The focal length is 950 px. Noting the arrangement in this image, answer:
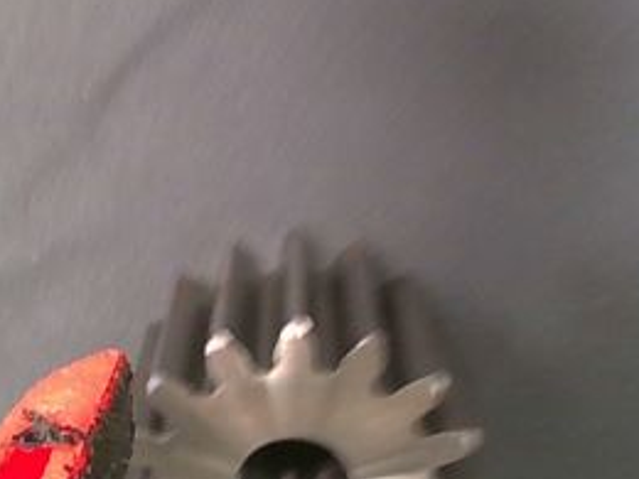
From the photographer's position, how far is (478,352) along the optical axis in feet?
0.505

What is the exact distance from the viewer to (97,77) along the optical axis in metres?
0.132

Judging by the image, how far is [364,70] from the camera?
0.132m

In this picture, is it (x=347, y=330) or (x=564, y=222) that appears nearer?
(x=347, y=330)

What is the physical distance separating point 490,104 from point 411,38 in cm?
1.6

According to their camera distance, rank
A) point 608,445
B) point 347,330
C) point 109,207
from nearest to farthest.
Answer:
point 347,330, point 109,207, point 608,445

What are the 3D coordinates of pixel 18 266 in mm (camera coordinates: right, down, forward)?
(-46, 4, 146)

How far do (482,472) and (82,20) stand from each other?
99mm

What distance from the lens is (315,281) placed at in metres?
0.139

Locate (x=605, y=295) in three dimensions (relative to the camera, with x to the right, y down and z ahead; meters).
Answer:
(0.045, 0.009, 0.150)

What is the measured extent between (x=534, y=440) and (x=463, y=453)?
0.050 metres

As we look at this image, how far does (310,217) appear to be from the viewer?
0.143 meters

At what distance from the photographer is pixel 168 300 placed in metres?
0.150

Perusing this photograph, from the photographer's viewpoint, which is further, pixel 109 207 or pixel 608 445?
pixel 608 445

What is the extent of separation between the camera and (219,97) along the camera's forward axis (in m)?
0.134

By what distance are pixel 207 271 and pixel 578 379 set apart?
0.205 ft

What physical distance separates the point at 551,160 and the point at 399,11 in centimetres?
3.3

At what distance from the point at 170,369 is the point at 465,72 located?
0.191 feet

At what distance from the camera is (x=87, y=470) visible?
0.262 feet

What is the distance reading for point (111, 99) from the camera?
13.4 centimetres

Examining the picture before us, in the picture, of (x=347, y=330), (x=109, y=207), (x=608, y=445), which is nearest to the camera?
(x=347, y=330)

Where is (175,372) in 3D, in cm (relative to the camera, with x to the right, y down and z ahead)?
(-1.7, 1.5, 11.5)
